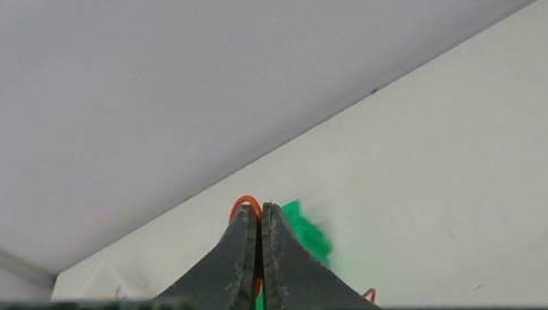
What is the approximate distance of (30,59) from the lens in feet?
2.289

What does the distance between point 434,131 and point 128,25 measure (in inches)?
17.43

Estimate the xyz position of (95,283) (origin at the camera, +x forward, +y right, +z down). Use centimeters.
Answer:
(80.2, -29.9, 21.6)

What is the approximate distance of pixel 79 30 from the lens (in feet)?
2.202

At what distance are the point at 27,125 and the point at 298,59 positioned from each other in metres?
0.455

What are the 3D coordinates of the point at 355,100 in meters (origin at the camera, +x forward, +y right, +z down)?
(0.788, 0.132, -0.089)

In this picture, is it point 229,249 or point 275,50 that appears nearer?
point 229,249

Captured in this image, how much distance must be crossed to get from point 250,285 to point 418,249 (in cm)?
51.1

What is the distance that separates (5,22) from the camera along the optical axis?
2.146 ft

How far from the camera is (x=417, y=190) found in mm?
609

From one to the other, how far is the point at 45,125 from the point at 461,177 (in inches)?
25.10

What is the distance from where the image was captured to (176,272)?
2.626ft

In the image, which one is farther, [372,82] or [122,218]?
[122,218]

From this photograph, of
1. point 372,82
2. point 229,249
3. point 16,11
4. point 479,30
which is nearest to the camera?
point 229,249

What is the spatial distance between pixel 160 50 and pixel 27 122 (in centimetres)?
26.7

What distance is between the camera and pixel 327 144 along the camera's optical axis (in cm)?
75.7

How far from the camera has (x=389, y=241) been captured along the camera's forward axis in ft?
1.939

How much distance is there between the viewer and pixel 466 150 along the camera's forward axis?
1.969ft

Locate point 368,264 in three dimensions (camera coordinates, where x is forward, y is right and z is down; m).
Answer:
(0.590, 0.114, 0.134)

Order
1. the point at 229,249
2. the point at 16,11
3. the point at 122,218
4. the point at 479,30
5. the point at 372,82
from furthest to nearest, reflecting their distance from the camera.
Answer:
1. the point at 122,218
2. the point at 372,82
3. the point at 479,30
4. the point at 16,11
5. the point at 229,249

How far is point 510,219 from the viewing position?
0.518 meters

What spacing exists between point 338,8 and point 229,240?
2.023ft
